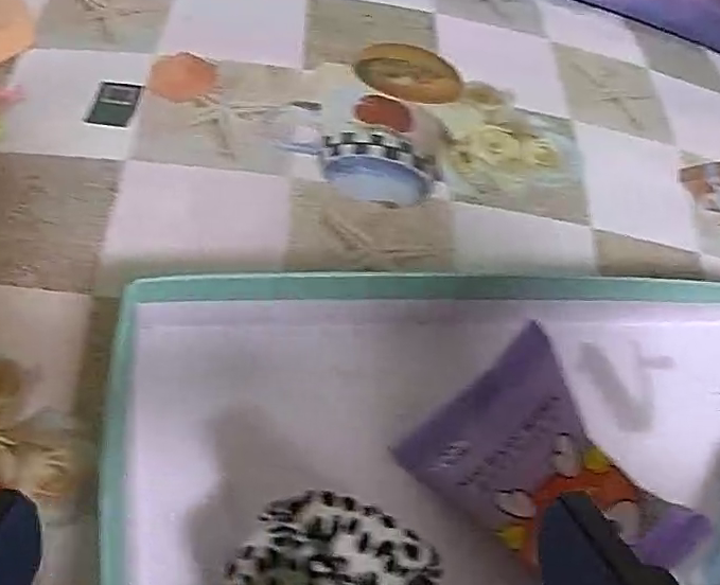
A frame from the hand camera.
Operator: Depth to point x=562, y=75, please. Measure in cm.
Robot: 32
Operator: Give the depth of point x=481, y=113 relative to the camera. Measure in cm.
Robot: 29
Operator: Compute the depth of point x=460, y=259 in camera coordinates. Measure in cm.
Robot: 26
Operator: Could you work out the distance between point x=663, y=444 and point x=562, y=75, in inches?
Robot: 8
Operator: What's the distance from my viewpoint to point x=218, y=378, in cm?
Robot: 21
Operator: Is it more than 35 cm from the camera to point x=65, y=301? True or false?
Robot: False
